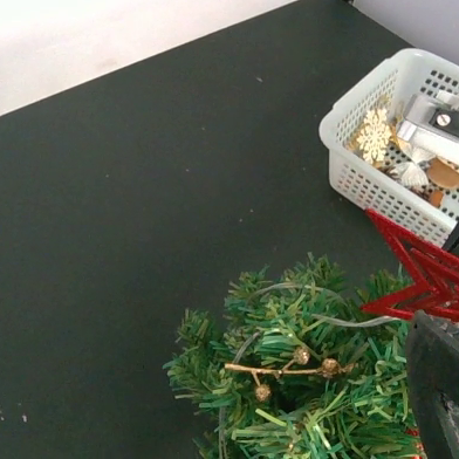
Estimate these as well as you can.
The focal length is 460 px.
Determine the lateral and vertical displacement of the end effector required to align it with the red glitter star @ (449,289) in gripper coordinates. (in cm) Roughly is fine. Move the gripper 9 centimeters to the right and 3 centimeters down.
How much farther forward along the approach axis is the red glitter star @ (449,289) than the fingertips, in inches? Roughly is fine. Close to 2 inches.
